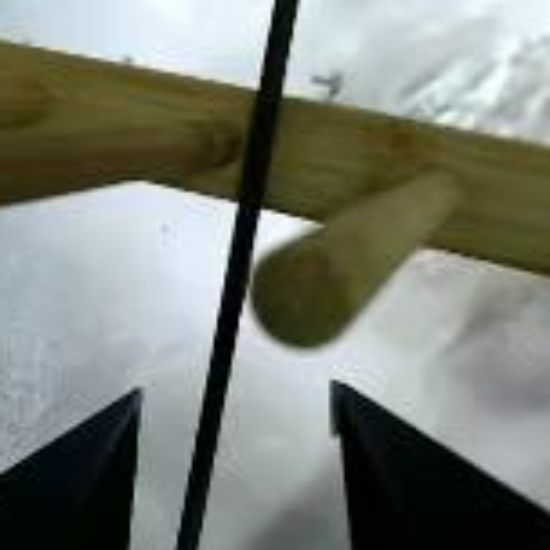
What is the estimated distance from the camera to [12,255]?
0.617ft

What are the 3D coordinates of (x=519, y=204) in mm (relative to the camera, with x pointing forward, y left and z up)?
(114, -31, 9)

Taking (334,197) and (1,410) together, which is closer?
(334,197)

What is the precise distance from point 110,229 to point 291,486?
2.61 inches

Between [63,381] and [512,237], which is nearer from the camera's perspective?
[512,237]

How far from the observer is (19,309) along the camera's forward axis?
19.0 centimetres

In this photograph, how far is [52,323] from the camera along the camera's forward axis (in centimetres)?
18.8

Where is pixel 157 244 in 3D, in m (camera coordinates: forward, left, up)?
(0.179, 0.024, 0.006)

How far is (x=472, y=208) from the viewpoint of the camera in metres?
0.115

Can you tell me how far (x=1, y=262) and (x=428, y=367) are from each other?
95 mm

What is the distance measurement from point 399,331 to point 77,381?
7.0cm

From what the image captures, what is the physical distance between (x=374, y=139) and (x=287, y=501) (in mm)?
95

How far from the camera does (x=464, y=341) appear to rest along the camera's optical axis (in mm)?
180

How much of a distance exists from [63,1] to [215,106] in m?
0.082

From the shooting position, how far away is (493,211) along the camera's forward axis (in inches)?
4.51

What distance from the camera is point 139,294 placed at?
182 mm

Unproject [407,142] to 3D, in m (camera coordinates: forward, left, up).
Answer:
(0.116, -0.017, 0.017)

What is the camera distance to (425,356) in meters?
0.181

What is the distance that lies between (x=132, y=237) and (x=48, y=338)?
3.1 cm

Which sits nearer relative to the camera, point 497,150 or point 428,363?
point 497,150

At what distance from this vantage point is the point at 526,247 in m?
0.114
